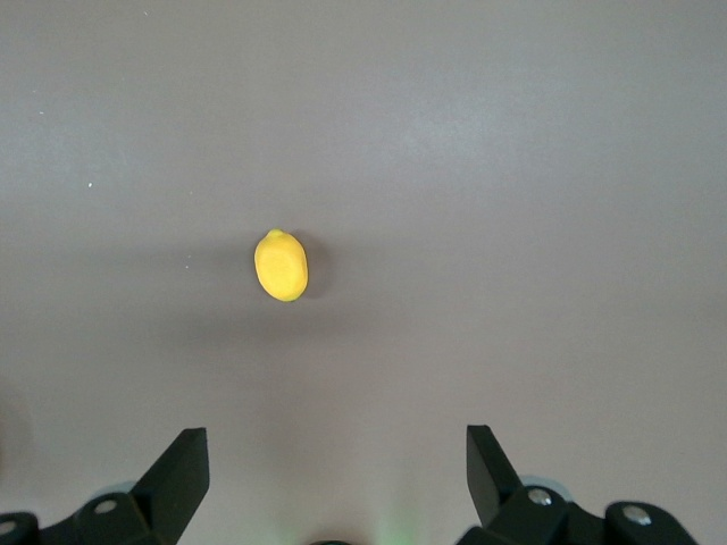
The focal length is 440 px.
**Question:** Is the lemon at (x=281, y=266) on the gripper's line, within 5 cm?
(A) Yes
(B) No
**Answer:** (B)

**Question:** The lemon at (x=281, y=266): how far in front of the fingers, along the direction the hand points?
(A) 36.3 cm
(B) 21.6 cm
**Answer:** (A)

